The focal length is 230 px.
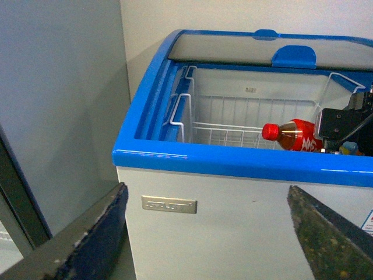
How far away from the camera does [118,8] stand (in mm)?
733

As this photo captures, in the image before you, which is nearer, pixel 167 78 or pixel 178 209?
pixel 178 209

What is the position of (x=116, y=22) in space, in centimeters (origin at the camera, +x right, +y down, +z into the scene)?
(-21.9, -38.0, 72.5)

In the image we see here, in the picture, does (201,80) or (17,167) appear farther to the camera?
(201,80)

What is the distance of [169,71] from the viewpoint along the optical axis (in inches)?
17.10

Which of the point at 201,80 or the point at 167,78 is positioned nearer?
the point at 167,78

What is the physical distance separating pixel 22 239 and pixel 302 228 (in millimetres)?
495

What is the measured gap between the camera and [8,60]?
347 mm

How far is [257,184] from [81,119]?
0.456 metres

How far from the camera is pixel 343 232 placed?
2.77 inches

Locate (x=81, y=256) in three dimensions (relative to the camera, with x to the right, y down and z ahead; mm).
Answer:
(-30, 32, 65)

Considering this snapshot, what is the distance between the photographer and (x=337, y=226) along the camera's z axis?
0.073 metres

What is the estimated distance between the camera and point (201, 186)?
10.71 inches

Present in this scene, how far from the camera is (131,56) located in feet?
2.691

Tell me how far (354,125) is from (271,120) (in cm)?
51.6

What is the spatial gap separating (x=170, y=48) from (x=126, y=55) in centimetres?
36.1

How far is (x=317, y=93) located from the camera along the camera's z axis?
2.324 feet
